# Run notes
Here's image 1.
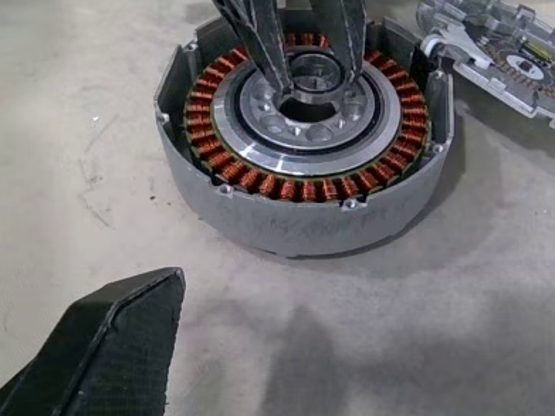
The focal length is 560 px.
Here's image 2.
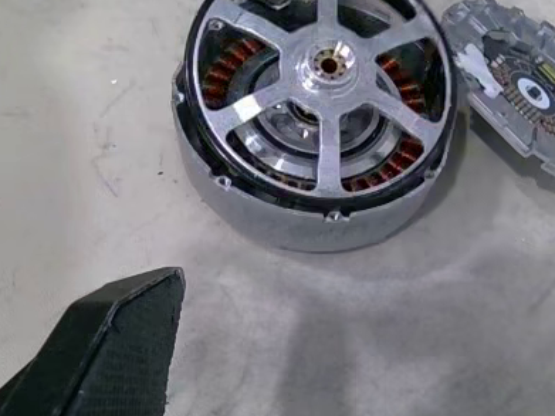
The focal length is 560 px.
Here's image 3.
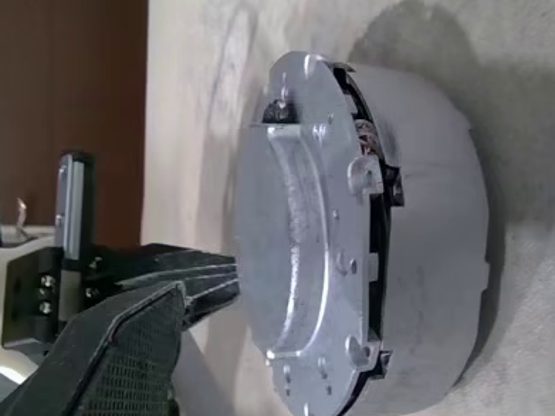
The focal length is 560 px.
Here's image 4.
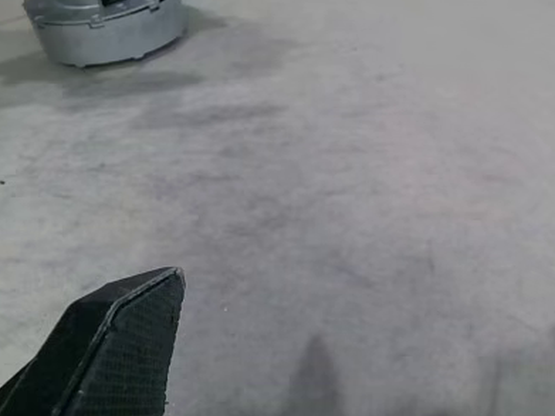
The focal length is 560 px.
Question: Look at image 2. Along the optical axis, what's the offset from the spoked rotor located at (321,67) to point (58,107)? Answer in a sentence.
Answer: Relative to the spoked rotor located at (321,67), point (58,107) is further back by 28 mm.

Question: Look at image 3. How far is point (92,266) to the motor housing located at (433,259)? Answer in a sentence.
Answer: The actual distance between point (92,266) and the motor housing located at (433,259) is close to 153 mm.

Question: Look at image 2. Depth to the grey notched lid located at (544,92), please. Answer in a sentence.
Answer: The range from the camera to the grey notched lid located at (544,92) is 204 mm.

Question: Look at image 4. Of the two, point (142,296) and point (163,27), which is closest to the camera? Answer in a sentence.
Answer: Of point (142,296) and point (163,27), the lower depth value goes to point (142,296).

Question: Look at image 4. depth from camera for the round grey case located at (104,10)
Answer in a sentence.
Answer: Measured from the camera, the round grey case located at (104,10) is 309 mm away.

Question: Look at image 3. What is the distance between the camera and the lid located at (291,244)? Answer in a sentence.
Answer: The photo places the lid located at (291,244) at a depth of 116 mm.

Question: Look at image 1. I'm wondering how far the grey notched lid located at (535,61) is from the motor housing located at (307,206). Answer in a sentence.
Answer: As the crow flies, the motor housing located at (307,206) to the grey notched lid located at (535,61) is 119 mm.

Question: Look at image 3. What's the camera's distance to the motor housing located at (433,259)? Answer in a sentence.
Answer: The photo places the motor housing located at (433,259) at a depth of 101 mm.

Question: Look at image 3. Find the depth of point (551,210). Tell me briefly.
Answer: The camera is separated from point (551,210) by 100 mm.

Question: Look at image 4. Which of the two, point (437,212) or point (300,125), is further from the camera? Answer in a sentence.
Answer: Of point (437,212) and point (300,125), the more distant from the viewpoint is point (300,125).

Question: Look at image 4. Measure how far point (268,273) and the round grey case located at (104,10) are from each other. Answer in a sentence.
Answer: The straight-line distance between point (268,273) and the round grey case located at (104,10) is 195 mm.

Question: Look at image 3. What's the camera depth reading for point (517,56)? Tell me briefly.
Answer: Point (517,56) sits 108 mm from the camera.

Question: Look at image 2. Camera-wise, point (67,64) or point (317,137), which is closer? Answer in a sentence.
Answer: Of point (67,64) and point (317,137), the shallower in depth is point (317,137).

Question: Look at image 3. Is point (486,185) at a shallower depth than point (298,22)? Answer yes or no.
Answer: Yes

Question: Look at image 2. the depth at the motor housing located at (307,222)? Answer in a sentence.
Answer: In camera coordinates, the motor housing located at (307,222) has a depth of 159 mm.

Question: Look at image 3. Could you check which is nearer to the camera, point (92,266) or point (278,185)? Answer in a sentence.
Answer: Between point (92,266) and point (278,185), the one that comes first in depth is point (278,185).

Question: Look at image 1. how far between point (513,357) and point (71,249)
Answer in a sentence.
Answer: The direct distance between point (513,357) and point (71,249) works out to 132 mm.

